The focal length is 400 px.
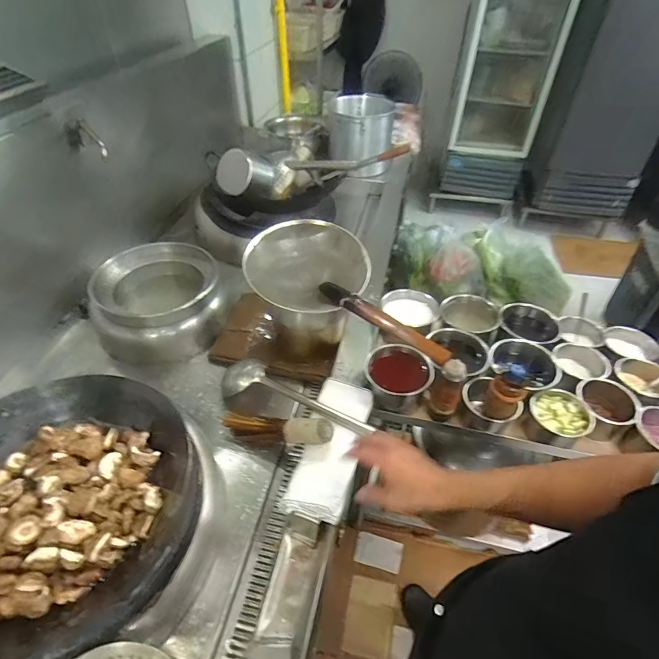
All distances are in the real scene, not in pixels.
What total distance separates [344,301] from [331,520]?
44.3 cm

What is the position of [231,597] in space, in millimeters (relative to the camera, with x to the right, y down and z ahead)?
(-175, 478, 719)

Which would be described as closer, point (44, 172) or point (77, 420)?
point (77, 420)

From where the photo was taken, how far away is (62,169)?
46.03 inches

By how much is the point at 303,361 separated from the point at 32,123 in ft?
3.034

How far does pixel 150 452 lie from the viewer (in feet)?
2.359

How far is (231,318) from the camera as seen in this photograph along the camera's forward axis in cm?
116.9

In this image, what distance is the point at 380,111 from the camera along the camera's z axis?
187.6 cm

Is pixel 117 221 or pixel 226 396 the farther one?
pixel 117 221

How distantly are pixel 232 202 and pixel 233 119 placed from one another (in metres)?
0.920

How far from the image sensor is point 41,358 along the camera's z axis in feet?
3.593

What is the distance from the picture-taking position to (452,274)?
7.249 ft

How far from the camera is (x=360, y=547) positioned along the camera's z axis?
1474 millimetres

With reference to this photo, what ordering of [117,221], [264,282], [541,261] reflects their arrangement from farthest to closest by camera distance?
[541,261] → [117,221] → [264,282]

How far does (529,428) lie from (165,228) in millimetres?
1318

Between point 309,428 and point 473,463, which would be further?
point 473,463

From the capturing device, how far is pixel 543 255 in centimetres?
248.5

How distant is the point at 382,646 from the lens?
1284mm

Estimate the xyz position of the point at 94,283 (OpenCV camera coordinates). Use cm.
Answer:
(-63.2, -12.3, 108.4)

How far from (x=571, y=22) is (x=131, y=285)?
2219mm

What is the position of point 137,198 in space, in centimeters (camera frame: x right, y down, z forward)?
(-63.6, -43.4, 133.4)

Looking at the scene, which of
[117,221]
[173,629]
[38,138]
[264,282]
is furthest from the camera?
[117,221]

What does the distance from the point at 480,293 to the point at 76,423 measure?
2.088 meters
